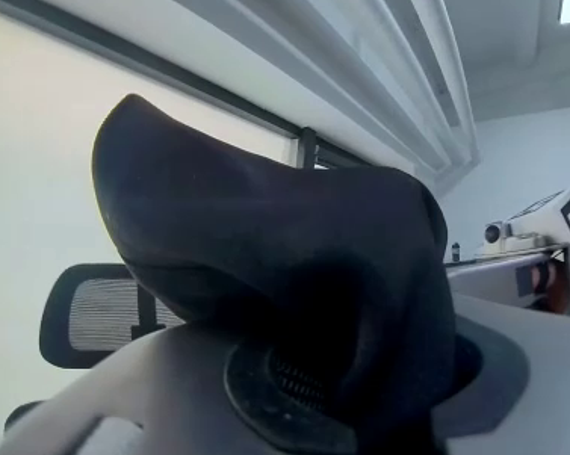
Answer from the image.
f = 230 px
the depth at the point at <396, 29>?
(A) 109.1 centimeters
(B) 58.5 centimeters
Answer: (B) 58.5 centimeters
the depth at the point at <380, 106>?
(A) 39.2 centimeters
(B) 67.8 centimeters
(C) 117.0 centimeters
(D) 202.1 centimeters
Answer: (C) 117.0 centimeters
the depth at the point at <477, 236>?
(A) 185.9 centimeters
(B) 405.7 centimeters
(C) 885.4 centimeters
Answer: (A) 185.9 centimeters
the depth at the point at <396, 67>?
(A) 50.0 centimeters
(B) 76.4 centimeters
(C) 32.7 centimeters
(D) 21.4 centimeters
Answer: (B) 76.4 centimeters
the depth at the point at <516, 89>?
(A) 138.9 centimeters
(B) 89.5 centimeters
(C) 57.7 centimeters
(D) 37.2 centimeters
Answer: (A) 138.9 centimeters
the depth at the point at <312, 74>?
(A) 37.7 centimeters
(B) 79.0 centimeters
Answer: (B) 79.0 centimeters
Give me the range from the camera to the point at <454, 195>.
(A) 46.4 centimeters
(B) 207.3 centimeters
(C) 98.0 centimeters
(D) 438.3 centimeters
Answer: (B) 207.3 centimeters
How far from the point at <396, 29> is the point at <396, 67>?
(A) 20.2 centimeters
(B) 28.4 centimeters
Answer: (A) 20.2 centimeters
